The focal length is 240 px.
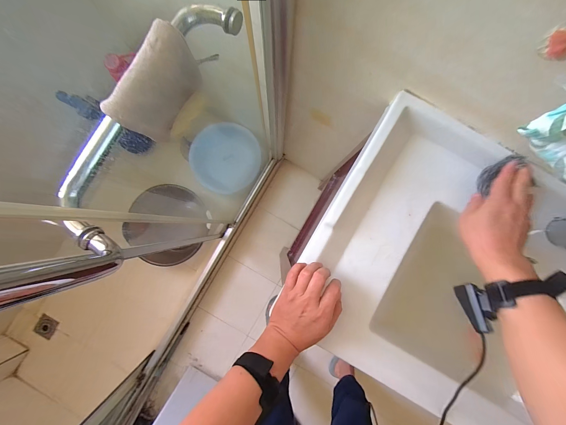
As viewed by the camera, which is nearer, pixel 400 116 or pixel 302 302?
pixel 302 302

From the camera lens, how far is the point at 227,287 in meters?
1.351

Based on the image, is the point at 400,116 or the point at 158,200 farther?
the point at 158,200

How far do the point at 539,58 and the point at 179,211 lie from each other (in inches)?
46.34

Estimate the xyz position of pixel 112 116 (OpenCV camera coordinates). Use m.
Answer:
(-0.216, -0.121, 0.305)

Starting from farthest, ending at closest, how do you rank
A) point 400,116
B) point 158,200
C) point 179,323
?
point 179,323, point 158,200, point 400,116

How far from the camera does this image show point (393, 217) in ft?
1.499

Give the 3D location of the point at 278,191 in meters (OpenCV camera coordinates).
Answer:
(-0.024, -0.114, 1.313)

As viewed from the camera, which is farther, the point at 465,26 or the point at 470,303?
the point at 470,303

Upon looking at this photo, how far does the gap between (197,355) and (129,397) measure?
33.2 cm

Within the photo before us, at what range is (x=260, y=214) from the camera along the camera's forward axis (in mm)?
1310

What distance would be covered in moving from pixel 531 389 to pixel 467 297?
123 mm

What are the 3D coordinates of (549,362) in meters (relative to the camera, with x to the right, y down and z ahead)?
(0.290, 0.163, 0.262)

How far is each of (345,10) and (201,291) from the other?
1206 mm

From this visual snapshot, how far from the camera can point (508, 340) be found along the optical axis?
30.9 cm

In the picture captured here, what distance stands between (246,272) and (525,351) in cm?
120.4

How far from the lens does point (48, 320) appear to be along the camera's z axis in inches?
51.81

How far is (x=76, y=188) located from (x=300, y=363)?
4.435ft

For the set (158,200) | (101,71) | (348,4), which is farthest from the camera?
(158,200)

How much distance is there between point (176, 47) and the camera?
1.060ft

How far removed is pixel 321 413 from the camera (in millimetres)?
1217

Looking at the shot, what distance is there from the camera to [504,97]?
1.139ft

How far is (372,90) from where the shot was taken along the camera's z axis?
1.571 ft
